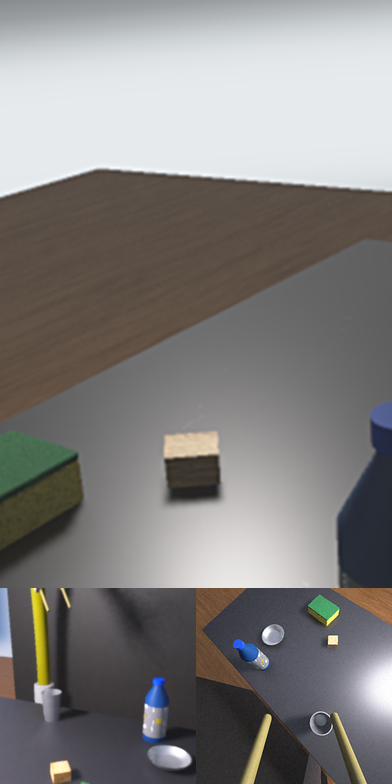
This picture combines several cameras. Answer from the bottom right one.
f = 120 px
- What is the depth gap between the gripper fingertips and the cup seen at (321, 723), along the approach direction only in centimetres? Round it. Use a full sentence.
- The forward distance from the fingertips along the approach axis to the cup seen at (321, 723) is 23 cm.
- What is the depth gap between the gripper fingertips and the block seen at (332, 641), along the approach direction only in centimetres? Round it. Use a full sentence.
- The forward distance from the fingertips along the approach axis to the block seen at (332, 641) is 40 cm.
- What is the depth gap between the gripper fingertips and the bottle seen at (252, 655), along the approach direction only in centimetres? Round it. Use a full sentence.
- The forward distance from the fingertips along the approach axis to the bottle seen at (252, 655) is 30 cm.
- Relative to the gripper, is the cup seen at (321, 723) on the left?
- No.
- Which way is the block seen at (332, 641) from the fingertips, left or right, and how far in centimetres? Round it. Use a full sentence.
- To line the gripper up with the block seen at (332, 641), it needs to move 13 cm to the right.
